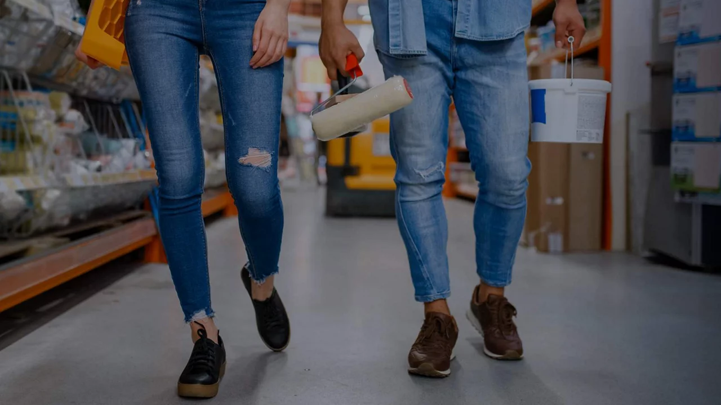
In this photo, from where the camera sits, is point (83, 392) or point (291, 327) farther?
point (291, 327)

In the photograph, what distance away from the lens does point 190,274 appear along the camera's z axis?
1.29 m

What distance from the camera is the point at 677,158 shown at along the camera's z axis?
2.67 metres

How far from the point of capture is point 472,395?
1256mm

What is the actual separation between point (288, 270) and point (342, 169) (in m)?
2.26

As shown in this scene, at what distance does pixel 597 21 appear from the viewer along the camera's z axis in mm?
3371

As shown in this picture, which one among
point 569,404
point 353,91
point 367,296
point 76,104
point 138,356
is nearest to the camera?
point 569,404

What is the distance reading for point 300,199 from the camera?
21.5ft

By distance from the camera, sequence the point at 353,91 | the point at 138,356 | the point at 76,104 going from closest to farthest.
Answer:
the point at 138,356 < the point at 76,104 < the point at 353,91

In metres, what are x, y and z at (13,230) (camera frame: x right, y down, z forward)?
(-1.06, 0.09, 1.96)

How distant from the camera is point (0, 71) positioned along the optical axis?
1857 millimetres

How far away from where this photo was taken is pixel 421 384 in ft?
4.34

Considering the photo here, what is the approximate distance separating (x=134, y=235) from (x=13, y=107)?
27.8 inches

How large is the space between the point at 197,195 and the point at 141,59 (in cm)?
28

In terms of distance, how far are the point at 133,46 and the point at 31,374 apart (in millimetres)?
726

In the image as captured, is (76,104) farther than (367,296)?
Yes

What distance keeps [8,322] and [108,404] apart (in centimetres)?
77

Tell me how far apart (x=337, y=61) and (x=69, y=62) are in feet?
3.85

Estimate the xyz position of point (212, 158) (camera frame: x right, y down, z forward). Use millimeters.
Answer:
(-1030, -304, 4504)

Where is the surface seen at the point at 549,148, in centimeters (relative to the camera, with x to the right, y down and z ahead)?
(93, -27, 318)

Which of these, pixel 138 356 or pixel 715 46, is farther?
pixel 715 46

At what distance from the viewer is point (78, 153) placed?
7.97 feet

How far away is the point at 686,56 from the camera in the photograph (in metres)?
2.60
